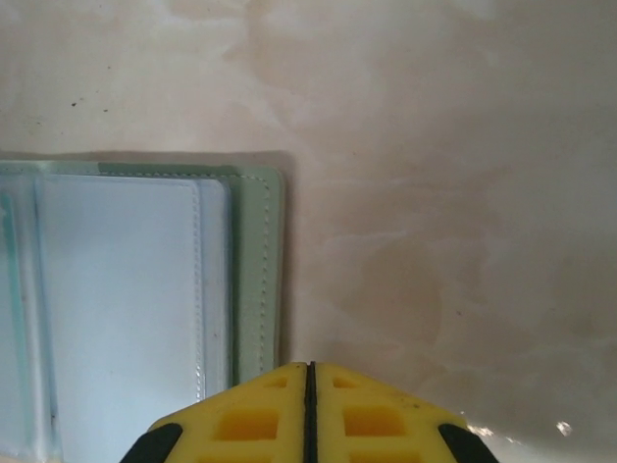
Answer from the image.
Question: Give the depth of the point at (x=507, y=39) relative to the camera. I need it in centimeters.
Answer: 8.2 cm

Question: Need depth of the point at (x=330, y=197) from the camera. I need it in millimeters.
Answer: 97 mm

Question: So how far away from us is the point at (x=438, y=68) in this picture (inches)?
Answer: 3.4 in

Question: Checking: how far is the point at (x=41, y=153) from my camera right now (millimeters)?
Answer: 125 mm

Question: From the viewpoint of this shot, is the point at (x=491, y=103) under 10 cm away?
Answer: Yep

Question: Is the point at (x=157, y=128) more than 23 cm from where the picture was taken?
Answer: Nope

